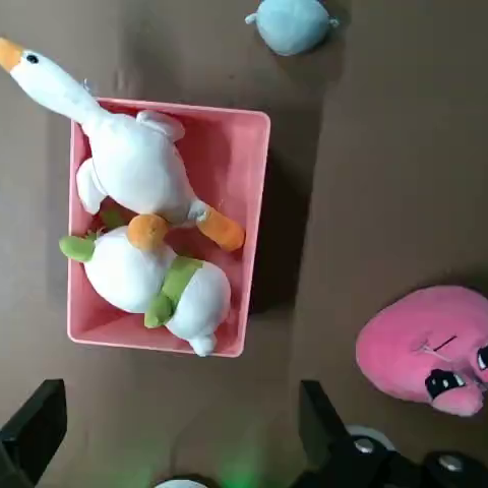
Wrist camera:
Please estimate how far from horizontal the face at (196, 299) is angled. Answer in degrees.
24
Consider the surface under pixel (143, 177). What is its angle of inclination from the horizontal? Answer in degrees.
26
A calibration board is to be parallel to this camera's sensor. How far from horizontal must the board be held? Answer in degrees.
12
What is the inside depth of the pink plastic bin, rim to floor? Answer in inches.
3.7
